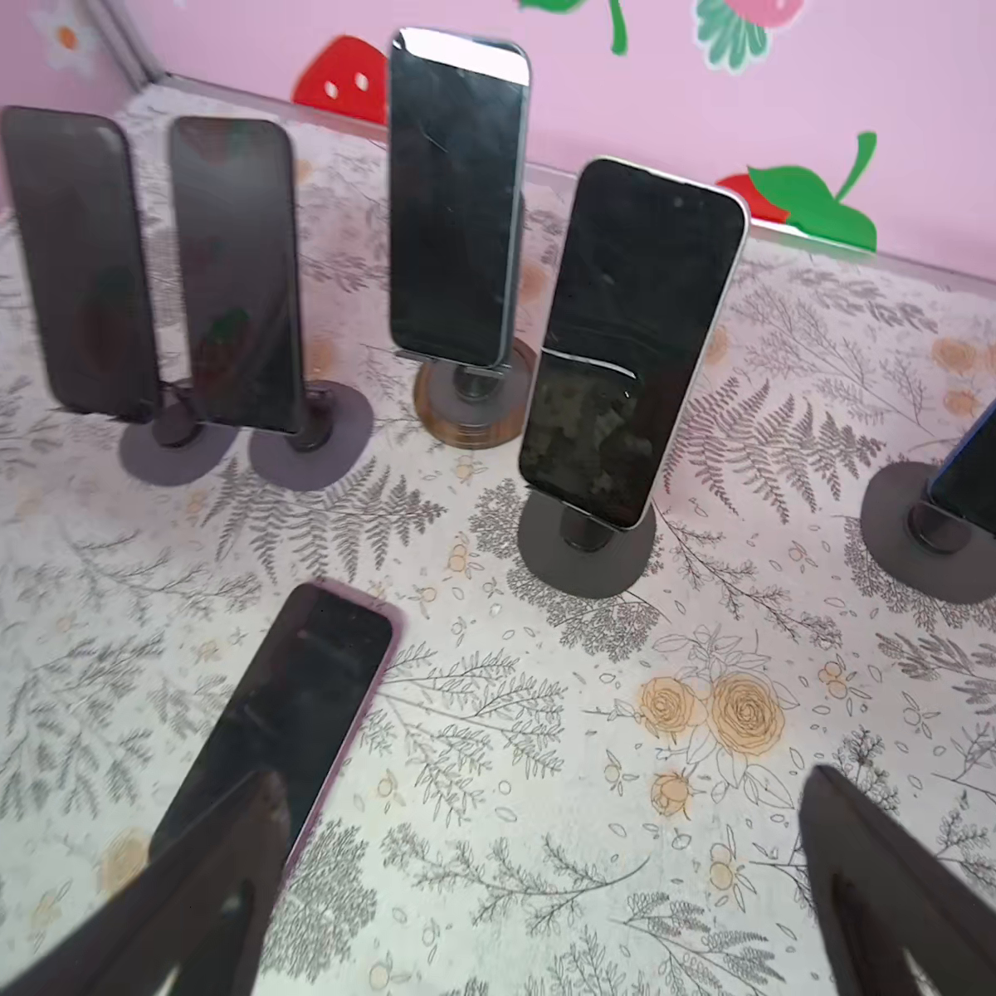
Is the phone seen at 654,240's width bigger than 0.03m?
Yes
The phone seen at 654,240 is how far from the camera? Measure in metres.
The camera is 0.219m from the phone seen at 654,240.
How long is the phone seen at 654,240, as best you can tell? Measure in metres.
Roughly 0.145m at its longest.
